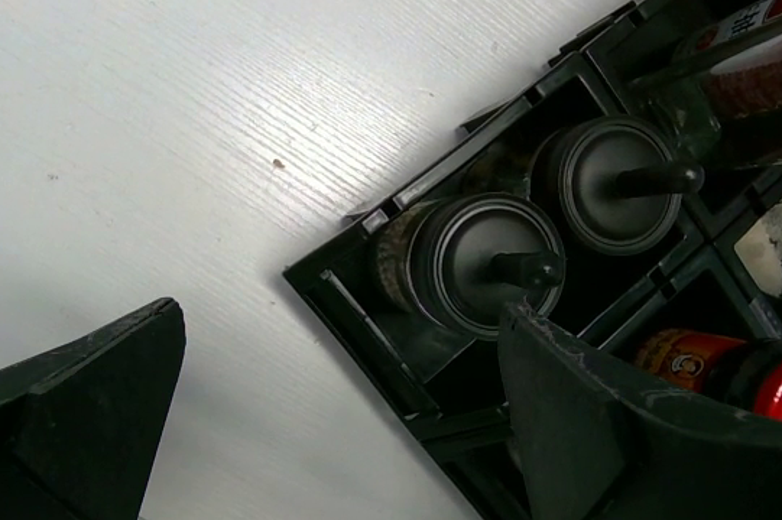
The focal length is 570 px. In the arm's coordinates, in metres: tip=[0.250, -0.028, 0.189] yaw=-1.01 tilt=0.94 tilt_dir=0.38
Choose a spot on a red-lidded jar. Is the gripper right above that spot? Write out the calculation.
Red-lidded jar: at (776, 379)
Where the gripper would land: (276, 286)
Offset right in the image ≈ 0.193 m
Offset up in the image ≈ -0.035 m
Image right, in the arm's axes = (cos(yaw), sin(yaw)) = (cos(-1.01), sin(-1.01)) = (0.532, -0.847)
Image up, in the arm's axes = (-sin(yaw), cos(yaw)) = (0.847, 0.532)
Move = offset right · image right + offset up · image up = 0.193 · (0.532, -0.847) + (-0.035) · (0.847, 0.532) = (0.073, -0.182) m
Goal = tip + move = (0.250, -0.028) + (0.073, -0.182) = (0.323, -0.210) m
Length of the move = √(0.073² + (-0.182)²) = 0.196 m
Lined up (within 0.02 m)? 0.196 ≥ 0.02, so no
